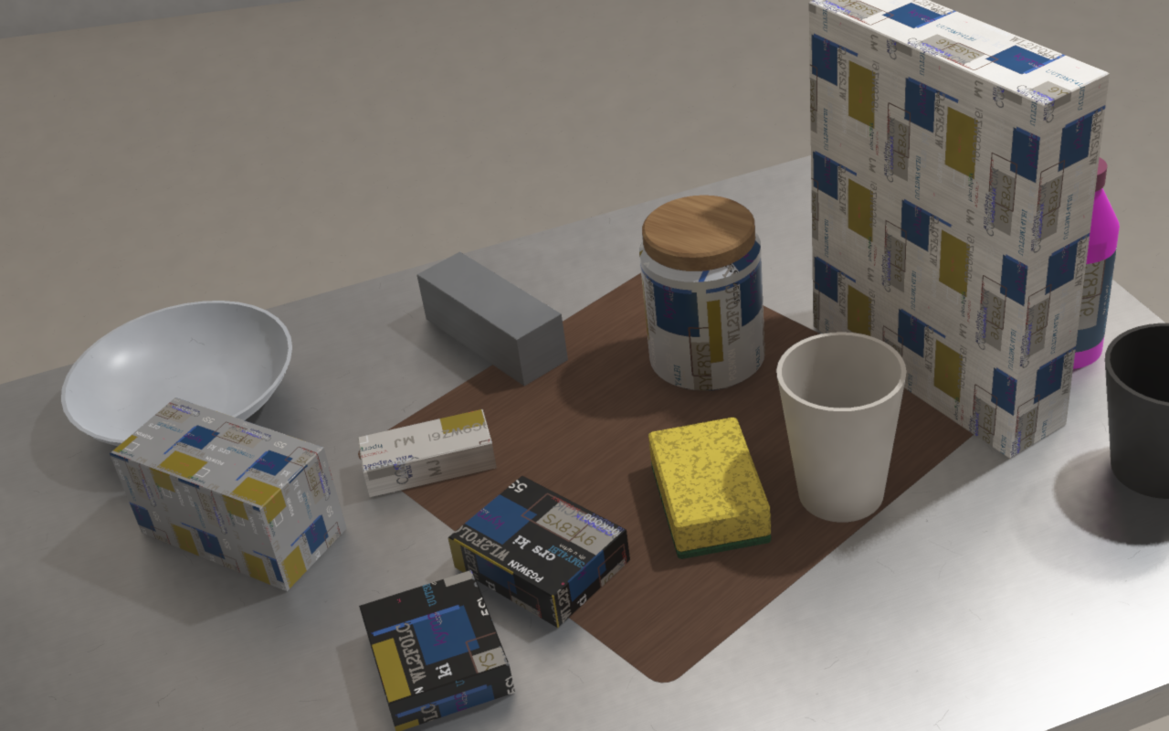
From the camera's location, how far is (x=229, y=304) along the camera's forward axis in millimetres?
1166

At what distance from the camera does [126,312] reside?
8.646ft

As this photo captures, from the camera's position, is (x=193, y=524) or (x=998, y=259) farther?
(x=193, y=524)

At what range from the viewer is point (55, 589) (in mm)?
980

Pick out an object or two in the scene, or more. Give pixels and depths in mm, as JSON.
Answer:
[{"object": "sponge", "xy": [709, 488], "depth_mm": 944}, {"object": "bowl", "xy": [179, 364], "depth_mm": 1161}]

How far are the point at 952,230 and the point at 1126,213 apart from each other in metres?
1.770

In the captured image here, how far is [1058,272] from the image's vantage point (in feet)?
2.978

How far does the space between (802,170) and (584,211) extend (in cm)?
145.3

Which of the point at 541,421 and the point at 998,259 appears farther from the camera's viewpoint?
the point at 541,421

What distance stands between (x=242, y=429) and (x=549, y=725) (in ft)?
0.970

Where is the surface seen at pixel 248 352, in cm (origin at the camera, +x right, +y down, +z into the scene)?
(-26.5, -1.0, 115.3)

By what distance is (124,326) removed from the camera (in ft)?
3.794

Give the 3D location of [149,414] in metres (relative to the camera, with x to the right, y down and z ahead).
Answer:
(-0.333, 0.037, 1.116)

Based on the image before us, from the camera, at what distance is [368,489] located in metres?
1.014

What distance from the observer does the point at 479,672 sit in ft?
2.784

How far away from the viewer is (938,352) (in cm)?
99.8

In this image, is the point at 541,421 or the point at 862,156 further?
the point at 541,421

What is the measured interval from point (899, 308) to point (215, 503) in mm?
480
